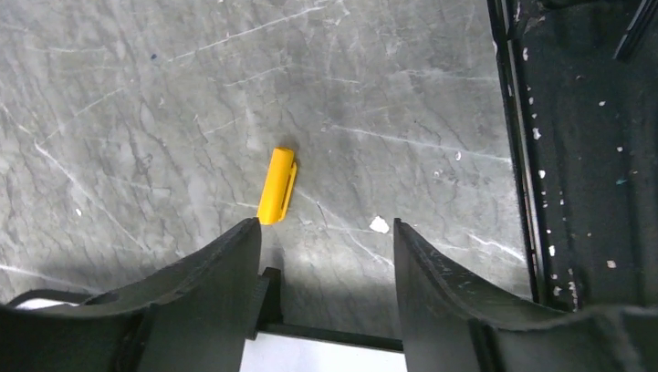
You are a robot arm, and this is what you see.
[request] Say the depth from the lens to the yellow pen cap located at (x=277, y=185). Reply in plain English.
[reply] The depth is 208 millimetres.
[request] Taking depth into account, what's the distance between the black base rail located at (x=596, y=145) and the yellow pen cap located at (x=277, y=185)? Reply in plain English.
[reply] About 159 millimetres.
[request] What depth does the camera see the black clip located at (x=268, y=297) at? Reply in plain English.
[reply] 214 millimetres or so.
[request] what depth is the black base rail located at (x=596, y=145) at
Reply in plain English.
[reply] 185 millimetres.
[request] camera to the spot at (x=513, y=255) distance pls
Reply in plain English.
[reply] Approximately 203 millimetres.
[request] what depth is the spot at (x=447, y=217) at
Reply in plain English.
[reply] It's roughly 205 millimetres from the lens.
